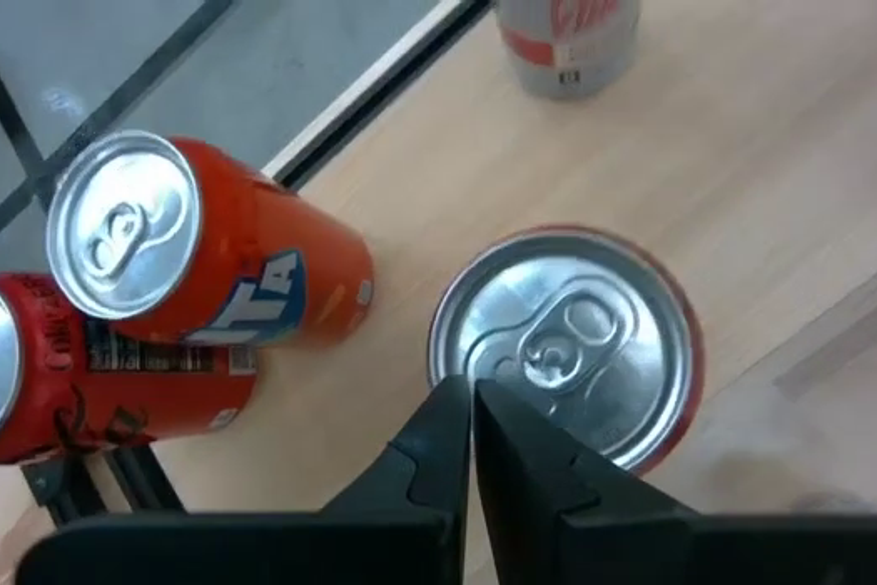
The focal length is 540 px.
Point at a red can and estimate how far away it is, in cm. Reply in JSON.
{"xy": [24, 386], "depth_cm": 15.8}
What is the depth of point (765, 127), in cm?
21.8
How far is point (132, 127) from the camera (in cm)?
145.3
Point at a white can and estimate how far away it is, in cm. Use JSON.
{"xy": [570, 35], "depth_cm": 19.3}
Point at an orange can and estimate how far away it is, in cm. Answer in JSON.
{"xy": [194, 253], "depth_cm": 14.6}
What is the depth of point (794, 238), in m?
0.211
